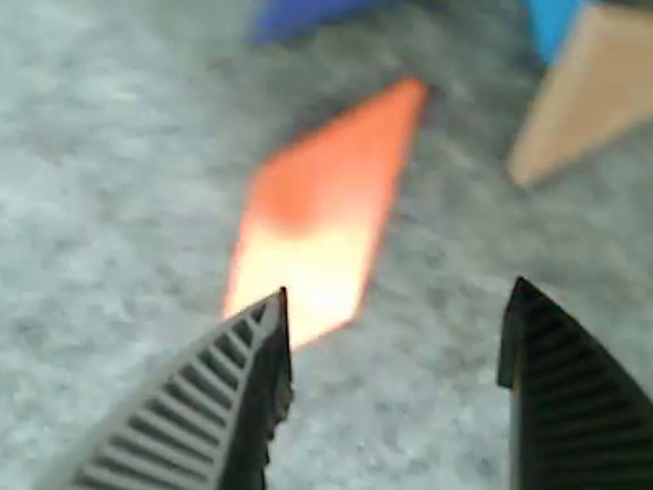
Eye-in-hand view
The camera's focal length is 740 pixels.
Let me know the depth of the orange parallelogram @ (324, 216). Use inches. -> ~5.2 in.
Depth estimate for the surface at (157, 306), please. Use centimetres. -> ~14.6 cm.
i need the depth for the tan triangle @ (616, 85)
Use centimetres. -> ~11.9 cm.
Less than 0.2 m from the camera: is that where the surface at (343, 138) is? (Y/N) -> Y.
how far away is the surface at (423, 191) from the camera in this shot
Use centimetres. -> ~13.4 cm.
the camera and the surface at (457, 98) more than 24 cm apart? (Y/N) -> N.
